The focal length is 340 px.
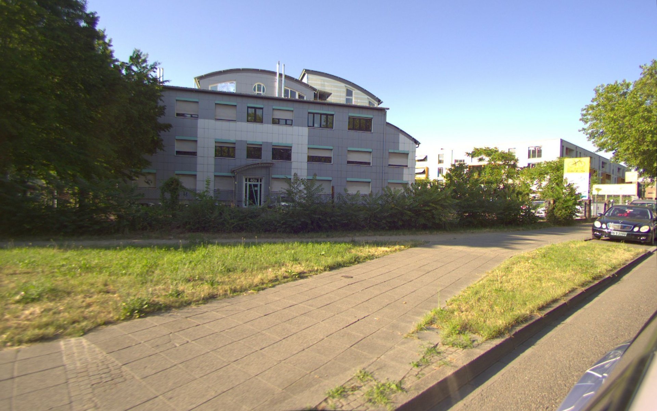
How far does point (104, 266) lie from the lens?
18.7ft

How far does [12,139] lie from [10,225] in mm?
2829

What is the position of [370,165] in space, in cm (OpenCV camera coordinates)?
(489, -358, 3557)

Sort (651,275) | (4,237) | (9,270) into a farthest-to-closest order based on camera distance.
1. (4,237)
2. (651,275)
3. (9,270)

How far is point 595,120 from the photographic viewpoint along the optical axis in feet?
121

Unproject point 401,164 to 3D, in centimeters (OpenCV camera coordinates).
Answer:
(835, -378, 3640)

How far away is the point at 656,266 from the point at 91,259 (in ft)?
40.3

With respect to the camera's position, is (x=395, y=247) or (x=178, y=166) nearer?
(x=395, y=247)

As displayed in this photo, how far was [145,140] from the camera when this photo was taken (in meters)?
25.3

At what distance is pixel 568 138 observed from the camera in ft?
208

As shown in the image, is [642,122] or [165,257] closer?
[165,257]

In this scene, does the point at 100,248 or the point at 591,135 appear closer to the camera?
the point at 100,248

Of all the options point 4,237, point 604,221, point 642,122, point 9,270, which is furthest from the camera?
point 642,122

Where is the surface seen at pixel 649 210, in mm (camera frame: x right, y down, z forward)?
(13426, 353, 13992)

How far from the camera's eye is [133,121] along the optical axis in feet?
76.0

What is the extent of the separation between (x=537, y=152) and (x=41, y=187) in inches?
3150

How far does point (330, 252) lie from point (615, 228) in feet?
39.6

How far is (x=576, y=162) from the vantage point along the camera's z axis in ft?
94.2

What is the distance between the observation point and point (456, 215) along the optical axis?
15155 millimetres

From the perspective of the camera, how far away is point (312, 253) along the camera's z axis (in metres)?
7.36

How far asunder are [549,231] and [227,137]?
86.9 ft

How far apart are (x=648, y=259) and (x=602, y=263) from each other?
295cm

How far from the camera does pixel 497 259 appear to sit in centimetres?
783
